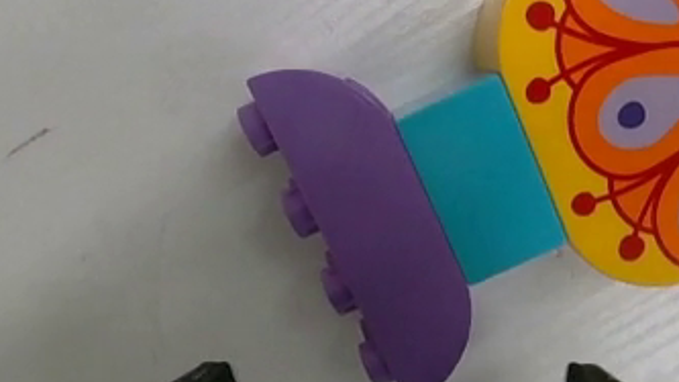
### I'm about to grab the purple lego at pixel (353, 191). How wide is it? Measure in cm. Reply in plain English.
Looks like 2 centimeters.

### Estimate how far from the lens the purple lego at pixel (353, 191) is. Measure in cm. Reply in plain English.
About 13 centimeters from the camera.

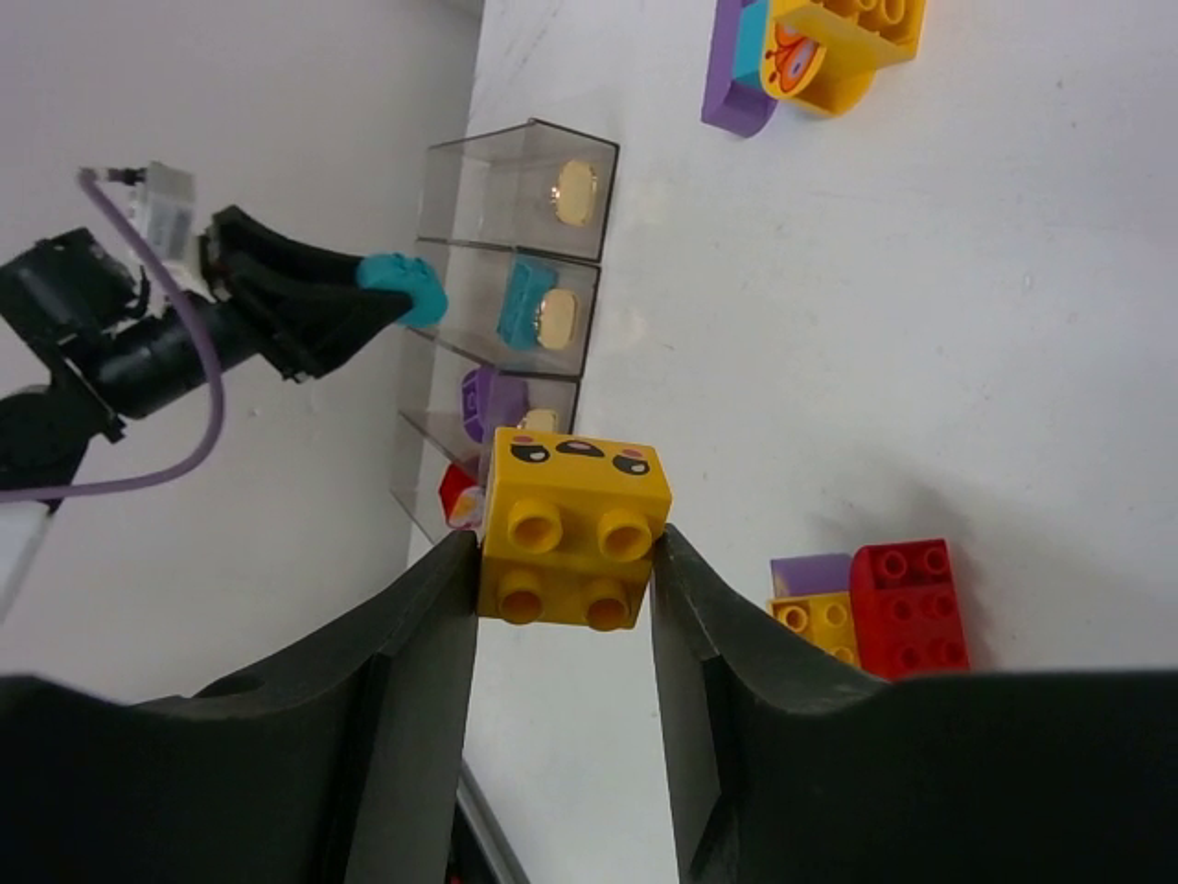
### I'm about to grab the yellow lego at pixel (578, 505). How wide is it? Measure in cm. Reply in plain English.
Looks like 3 centimeters.

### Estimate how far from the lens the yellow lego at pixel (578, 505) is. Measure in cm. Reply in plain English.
About 13 centimeters from the camera.

